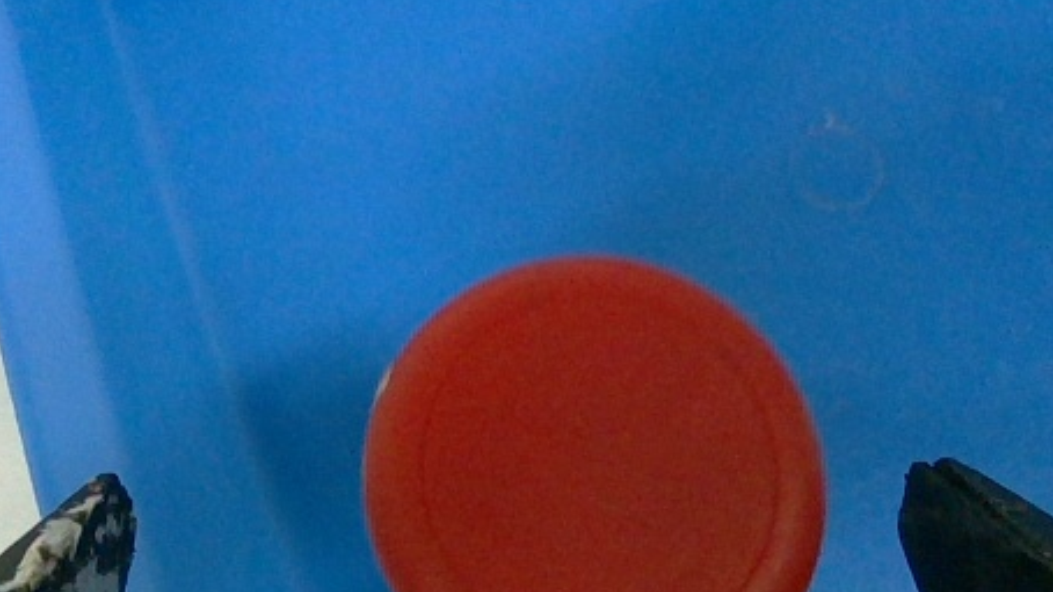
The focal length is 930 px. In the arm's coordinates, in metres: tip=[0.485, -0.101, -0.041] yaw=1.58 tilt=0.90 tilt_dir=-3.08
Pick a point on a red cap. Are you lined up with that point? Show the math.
Red cap: pixel (592, 479)
Going straight down, the gripper lands at: (527, 494)
Error right in the picture ≈ 0.006 m
Error up in the picture ≈ -0.002 m
Picture right, in the arm's axes = (cos(yaw), sin(yaw)) = (cos(1.58), sin(1.58)) = (-0.009, 1.000)
Picture up, in the arm's axes = (-sin(yaw), cos(yaw)) = (-1.000, -0.009)
Move = error right · picture right + error up · picture up = 0.006 · (-0.009, 1.000) + (-0.002) · (-1.000, -0.009) = (0.002, 0.006) m
Goal = tip + move = (0.485, -0.101) + (0.002, 0.006) = (0.487, -0.095) m
Length of the move = √(0.002² + 0.006²) = 0.006 m
Lined up (within 0.02 m)? 0.006 < 0.02, so yes
